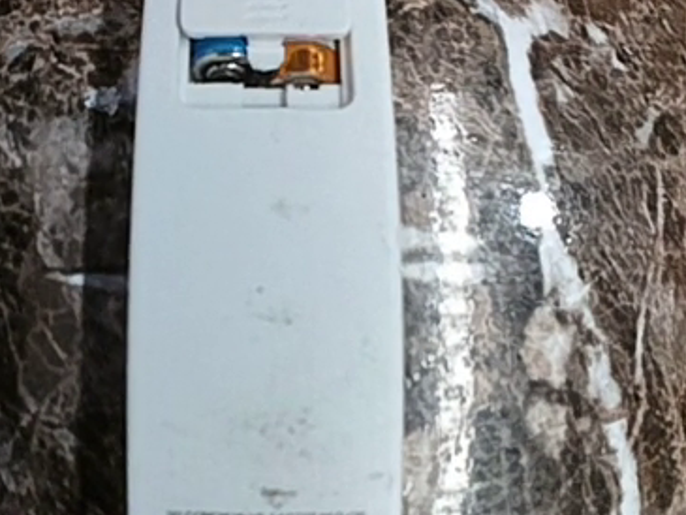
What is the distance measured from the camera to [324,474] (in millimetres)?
76

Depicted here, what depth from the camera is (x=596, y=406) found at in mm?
111

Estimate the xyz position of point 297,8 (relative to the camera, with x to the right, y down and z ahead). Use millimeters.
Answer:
(-6, -35, 86)

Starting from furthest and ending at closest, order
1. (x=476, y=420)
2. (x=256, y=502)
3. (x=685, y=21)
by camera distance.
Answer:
(x=685, y=21), (x=476, y=420), (x=256, y=502)

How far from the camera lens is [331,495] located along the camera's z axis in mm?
76

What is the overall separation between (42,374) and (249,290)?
0.131ft

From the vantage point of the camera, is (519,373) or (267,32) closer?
(267,32)

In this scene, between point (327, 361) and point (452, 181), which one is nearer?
point (327, 361)

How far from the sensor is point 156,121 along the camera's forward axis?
0.08 meters

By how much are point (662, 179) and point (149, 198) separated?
10.1 cm

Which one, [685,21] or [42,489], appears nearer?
[42,489]

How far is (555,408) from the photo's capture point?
109 millimetres

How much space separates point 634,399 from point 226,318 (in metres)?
0.08

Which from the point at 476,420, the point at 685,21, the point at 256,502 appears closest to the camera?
the point at 256,502

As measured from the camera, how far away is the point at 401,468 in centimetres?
7.8

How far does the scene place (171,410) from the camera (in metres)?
0.07

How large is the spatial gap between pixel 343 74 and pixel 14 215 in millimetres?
57

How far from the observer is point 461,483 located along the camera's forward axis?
0.339 ft

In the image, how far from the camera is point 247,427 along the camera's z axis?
7.5cm

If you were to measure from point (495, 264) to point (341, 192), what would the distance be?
0.04 meters

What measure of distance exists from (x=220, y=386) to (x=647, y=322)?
0.09 m

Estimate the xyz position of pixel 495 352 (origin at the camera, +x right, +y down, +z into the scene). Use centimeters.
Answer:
(2.6, 1.6, 10.8)

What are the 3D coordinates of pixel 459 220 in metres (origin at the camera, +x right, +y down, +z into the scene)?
(0.020, -0.006, 0.111)
